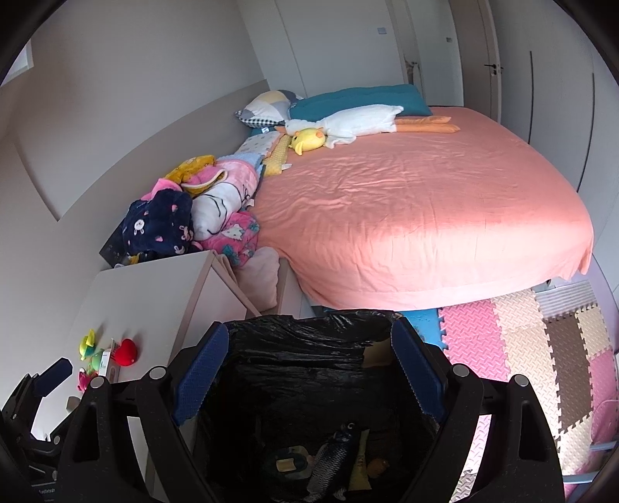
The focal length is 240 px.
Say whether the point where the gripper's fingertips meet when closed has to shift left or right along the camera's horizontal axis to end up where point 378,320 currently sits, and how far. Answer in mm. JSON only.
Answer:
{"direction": "right", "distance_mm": 95}

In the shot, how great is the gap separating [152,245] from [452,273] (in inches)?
37.94

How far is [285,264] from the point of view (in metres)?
0.784

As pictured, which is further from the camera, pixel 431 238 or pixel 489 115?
pixel 489 115

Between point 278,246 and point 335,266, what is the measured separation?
0.201 meters

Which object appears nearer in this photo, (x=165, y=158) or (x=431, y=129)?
(x=165, y=158)

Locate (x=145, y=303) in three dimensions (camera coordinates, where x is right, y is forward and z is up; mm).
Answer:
(-300, 352, -78)

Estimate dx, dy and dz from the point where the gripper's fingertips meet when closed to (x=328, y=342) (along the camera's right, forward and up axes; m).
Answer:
(0.030, 0.252, -0.101)

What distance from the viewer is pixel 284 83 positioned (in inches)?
83.08

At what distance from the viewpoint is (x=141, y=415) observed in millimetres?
48

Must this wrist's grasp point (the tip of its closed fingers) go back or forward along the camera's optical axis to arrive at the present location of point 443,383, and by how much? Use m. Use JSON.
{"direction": "back", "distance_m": 0.065}

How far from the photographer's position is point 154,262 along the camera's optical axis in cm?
43.0

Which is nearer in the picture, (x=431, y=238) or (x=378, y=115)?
(x=431, y=238)

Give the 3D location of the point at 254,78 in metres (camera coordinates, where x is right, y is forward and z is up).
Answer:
(-0.549, 1.790, 1.795)

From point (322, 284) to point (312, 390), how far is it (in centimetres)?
45.7

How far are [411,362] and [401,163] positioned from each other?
106.6cm

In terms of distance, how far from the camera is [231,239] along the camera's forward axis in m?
0.698

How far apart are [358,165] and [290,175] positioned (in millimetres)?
334

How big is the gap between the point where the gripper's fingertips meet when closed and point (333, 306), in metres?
0.832

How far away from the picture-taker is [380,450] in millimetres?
319

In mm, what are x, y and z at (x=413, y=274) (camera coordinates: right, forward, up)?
(357, 765, -48)

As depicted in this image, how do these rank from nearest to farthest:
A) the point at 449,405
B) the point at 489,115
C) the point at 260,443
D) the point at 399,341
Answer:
the point at 449,405
the point at 399,341
the point at 260,443
the point at 489,115

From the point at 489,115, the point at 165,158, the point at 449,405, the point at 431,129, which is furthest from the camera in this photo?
the point at 489,115

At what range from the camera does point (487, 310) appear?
0.835 meters

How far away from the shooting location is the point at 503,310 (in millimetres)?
806

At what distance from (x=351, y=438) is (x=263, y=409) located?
0.639 ft

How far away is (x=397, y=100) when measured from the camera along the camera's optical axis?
4.191ft
